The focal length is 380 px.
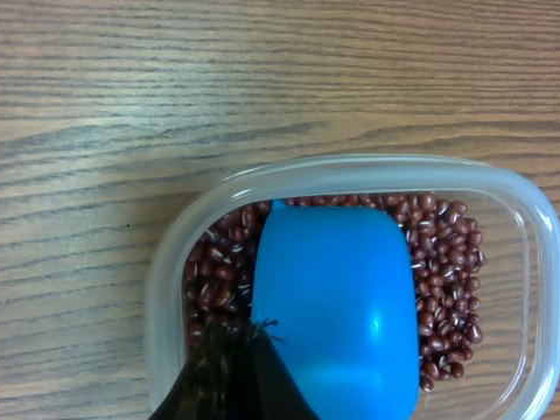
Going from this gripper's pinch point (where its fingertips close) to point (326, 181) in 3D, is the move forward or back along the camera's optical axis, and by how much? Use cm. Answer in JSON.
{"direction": "forward", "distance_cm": 4.5}

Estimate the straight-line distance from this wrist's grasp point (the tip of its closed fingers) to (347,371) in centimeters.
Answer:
3.6

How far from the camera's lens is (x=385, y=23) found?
0.20 m

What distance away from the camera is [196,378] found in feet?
0.21

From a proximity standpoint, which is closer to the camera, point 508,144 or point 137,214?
point 137,214

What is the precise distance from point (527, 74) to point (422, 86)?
7.1 centimetres

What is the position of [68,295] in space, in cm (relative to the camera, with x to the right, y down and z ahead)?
(-10.0, 4.0, 16.9)

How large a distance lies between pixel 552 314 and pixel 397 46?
0.476 ft

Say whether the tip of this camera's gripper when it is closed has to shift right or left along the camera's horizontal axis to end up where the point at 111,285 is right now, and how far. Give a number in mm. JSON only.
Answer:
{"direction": "left", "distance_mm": 71}

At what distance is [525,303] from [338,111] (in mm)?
173

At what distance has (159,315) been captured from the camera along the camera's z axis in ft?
0.38

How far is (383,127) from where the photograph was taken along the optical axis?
0.21 meters

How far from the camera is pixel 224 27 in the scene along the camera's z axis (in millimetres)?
180

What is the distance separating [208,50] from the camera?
0.18 meters

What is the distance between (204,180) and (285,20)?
8.9 centimetres

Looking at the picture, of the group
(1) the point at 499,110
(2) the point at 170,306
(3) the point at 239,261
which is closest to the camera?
(2) the point at 170,306

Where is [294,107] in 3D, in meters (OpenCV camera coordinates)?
(0.007, -0.052, 0.194)

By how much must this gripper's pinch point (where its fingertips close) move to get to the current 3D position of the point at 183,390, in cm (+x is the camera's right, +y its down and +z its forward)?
(-0.7, -0.4, -3.3)

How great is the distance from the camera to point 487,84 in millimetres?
228

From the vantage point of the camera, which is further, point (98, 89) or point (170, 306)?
point (98, 89)

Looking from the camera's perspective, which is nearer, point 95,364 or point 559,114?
point 95,364

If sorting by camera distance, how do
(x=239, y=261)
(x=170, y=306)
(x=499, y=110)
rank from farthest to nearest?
(x=499, y=110) → (x=239, y=261) → (x=170, y=306)

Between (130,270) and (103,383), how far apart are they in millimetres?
58

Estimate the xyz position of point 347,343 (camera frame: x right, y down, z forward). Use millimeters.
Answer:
(19, 39, 113)

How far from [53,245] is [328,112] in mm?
150

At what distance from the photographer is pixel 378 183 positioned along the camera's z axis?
0.493ft

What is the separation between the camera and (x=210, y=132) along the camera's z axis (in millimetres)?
182
